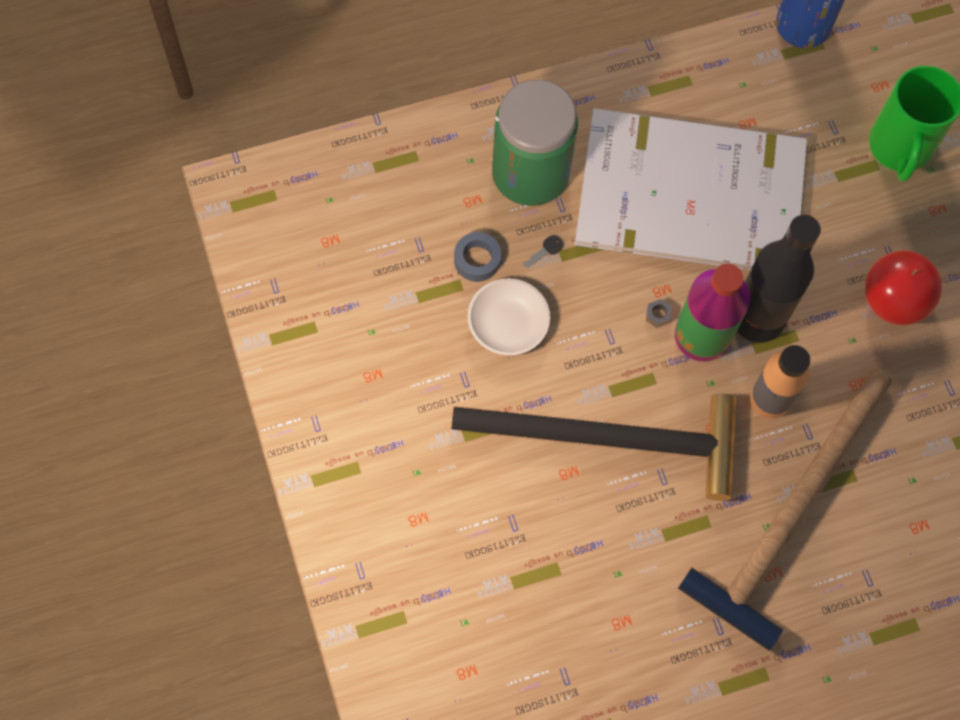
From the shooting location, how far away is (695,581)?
1573 millimetres

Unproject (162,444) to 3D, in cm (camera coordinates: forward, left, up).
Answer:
(260.0, 53.1, -14.1)

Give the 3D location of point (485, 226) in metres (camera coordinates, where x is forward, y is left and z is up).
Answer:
(1.730, -0.006, 0.148)

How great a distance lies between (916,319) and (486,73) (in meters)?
1.369

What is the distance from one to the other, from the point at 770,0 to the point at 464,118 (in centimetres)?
134.0

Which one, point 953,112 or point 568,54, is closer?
point 953,112

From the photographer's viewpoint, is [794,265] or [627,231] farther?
[627,231]

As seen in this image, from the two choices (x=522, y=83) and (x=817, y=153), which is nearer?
(x=522, y=83)

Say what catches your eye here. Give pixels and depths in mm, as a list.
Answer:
- hammer (623,436): 1625 mm

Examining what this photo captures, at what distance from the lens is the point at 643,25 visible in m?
2.899

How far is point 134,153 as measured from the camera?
2783mm

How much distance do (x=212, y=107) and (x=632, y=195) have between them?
129.6 centimetres

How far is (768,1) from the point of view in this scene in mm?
2923

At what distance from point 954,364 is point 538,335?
0.453 m

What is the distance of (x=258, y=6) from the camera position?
2892 millimetres

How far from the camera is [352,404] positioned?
165.6cm

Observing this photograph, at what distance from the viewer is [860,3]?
6.040ft

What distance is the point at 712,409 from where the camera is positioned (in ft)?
5.392
